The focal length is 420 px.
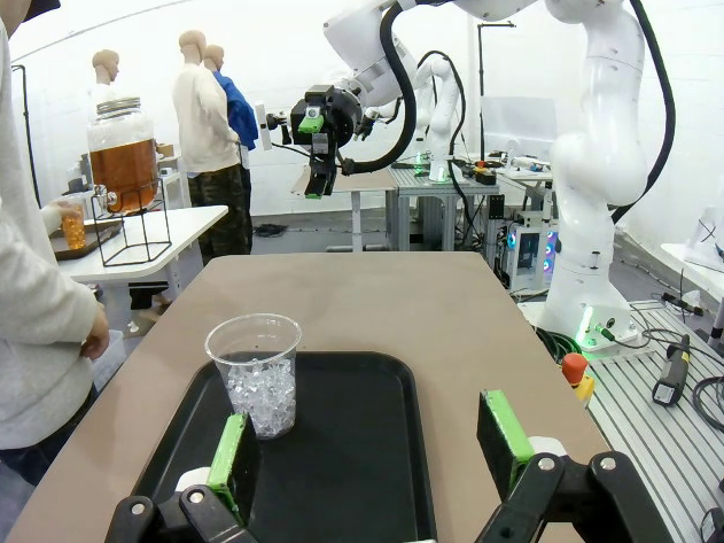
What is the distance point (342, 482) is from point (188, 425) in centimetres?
18.7

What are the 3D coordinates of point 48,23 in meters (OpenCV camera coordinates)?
(-3.257, -2.604, 2.845)

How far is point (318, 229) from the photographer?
12.401 feet

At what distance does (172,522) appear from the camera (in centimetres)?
8.5

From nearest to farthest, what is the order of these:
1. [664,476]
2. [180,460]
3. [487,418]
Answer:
[487,418]
[180,460]
[664,476]

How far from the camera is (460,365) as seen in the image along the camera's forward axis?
1.667ft

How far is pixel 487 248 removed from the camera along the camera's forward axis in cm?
235.0

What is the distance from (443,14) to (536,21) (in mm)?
873

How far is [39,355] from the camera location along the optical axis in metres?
0.431

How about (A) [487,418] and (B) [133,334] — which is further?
(B) [133,334]

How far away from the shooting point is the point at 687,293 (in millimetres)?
2065

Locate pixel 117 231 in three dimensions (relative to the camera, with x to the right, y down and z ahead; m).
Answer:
(-0.740, -0.124, 1.108)

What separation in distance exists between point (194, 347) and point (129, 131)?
529 millimetres

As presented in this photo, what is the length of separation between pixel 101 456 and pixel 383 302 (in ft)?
1.546

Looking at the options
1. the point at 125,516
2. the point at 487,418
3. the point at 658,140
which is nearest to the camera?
the point at 125,516

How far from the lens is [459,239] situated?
2.493 m

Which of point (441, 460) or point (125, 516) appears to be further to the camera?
point (441, 460)

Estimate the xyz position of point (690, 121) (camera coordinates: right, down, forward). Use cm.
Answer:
(206.6, -96.0, 190.8)

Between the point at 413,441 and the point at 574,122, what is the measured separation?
13.158 ft

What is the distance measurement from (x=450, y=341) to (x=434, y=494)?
0.258 m

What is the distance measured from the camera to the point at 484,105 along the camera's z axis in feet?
7.490

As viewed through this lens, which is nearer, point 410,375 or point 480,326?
point 410,375

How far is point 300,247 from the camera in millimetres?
3370
